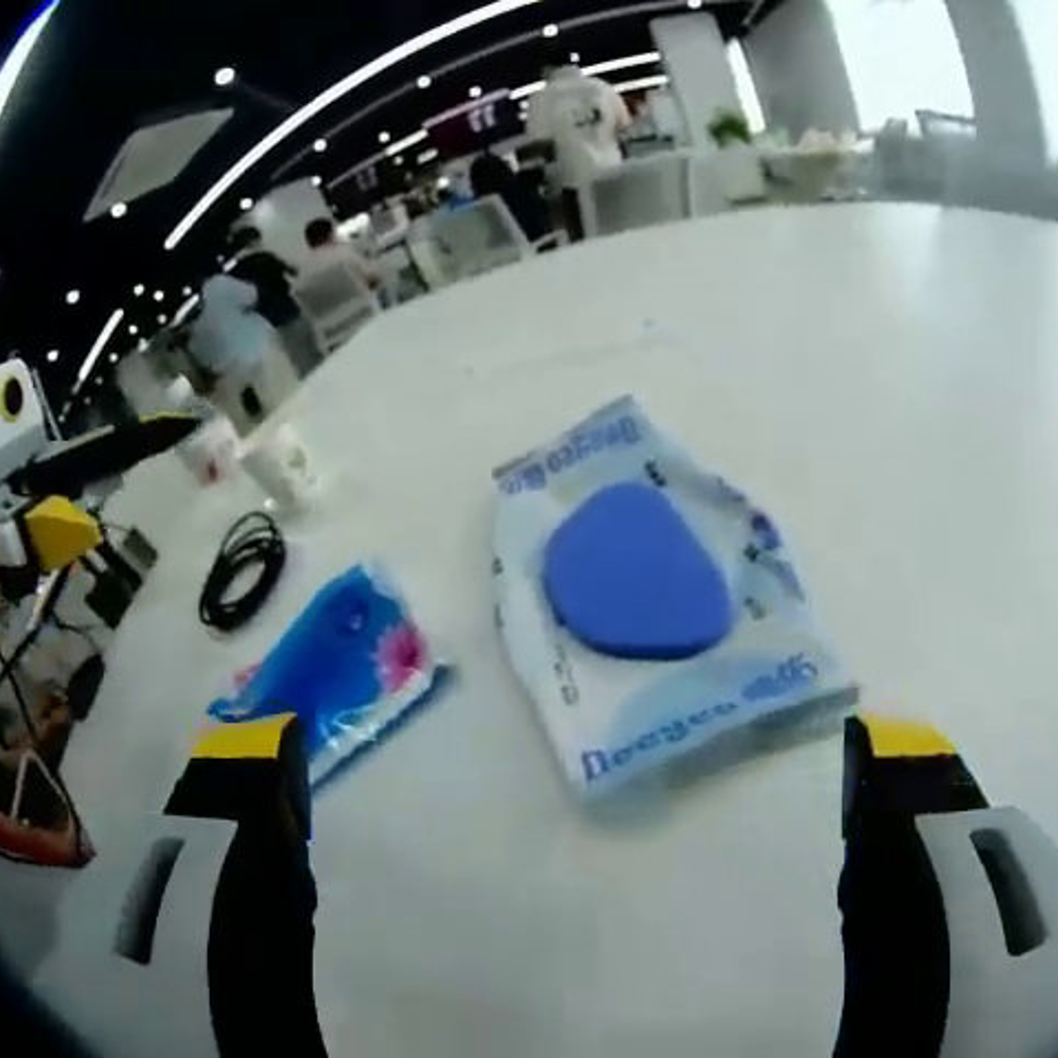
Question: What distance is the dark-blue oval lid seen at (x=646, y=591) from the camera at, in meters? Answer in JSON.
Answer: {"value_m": 0.194}

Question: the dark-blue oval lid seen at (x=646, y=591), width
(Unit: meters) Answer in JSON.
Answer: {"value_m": 0.071}

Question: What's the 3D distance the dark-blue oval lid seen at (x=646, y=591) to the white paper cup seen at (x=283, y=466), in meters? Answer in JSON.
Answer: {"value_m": 0.345}

